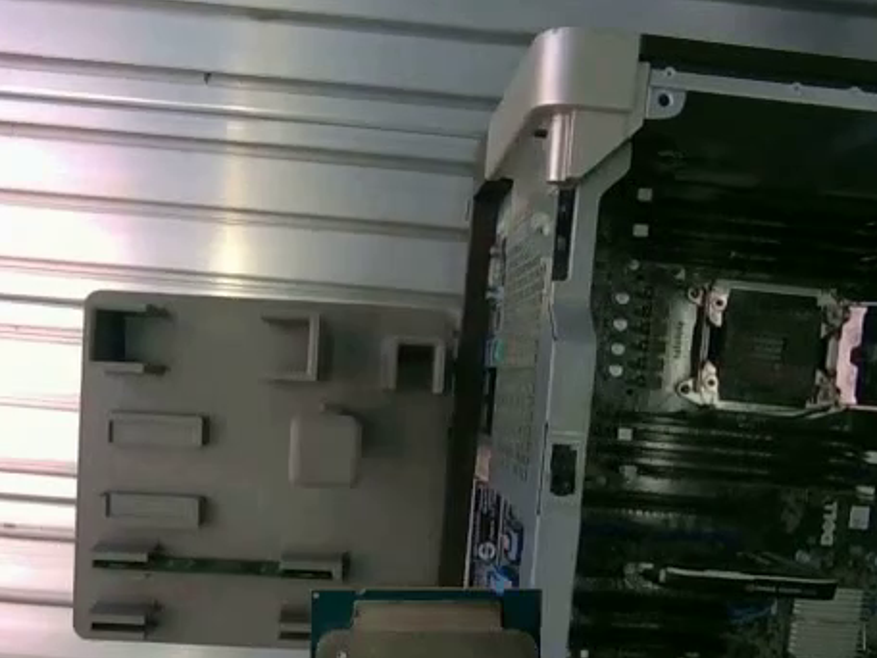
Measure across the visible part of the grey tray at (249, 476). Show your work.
Real size ~ 21.6 cm
Edge pixels: (78, 464), (445, 482)
Apparent size = sqrt((445 - 78)**2 + (482 - 464)**2) = 367 px
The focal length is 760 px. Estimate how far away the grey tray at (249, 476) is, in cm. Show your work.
Depth = focal length * real size / apparent size = 760 * 21.6 / 367 = 44.7 cm
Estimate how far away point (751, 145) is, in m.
0.358
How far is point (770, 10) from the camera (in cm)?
45.4
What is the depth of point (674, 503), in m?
0.446
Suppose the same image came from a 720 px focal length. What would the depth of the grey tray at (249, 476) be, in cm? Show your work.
Depth = focal length * real size / apparent size = 720 * 21.6 / 367 = 42.4 cm
